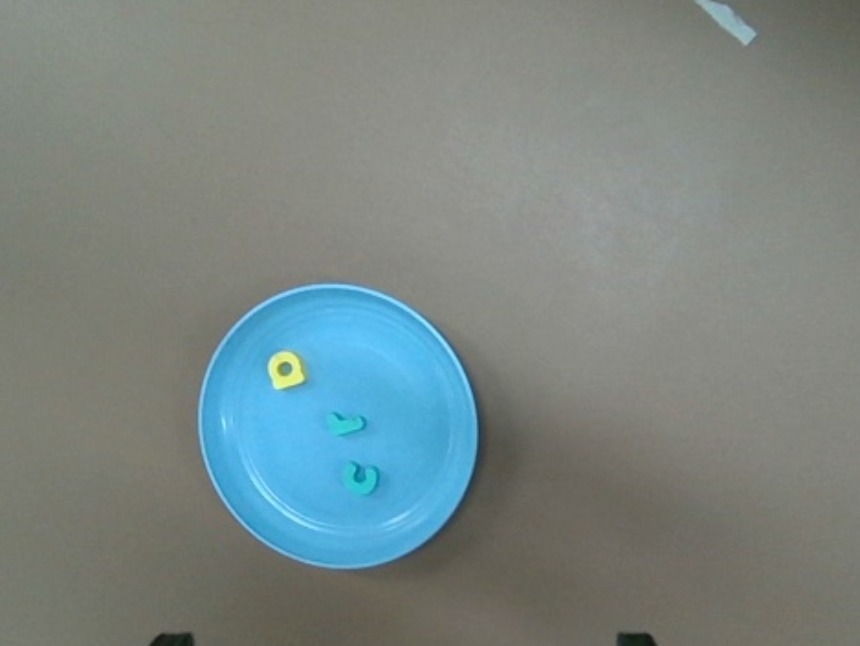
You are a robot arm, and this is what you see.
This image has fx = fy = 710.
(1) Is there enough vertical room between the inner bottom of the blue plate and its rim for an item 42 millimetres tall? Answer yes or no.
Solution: No.
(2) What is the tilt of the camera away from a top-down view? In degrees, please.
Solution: 10
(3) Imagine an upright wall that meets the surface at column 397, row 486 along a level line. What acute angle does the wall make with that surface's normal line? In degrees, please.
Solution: 5
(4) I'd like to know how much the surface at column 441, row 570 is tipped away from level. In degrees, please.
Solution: 0
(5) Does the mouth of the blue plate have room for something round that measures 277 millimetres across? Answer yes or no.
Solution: No.
